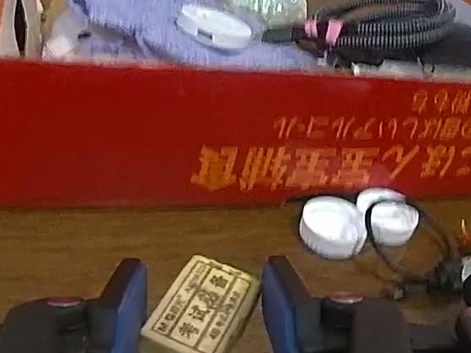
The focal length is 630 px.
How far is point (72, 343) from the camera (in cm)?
10.0
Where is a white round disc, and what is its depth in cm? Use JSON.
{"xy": [214, 23], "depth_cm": 33.6}
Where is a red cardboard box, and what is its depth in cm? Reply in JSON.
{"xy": [278, 135], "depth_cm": 26.3}
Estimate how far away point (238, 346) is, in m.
0.212
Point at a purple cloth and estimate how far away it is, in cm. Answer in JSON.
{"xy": [143, 13], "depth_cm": 30.5}
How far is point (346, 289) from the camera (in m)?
0.245
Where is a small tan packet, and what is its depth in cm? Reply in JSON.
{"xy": [200, 315], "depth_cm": 14.7}
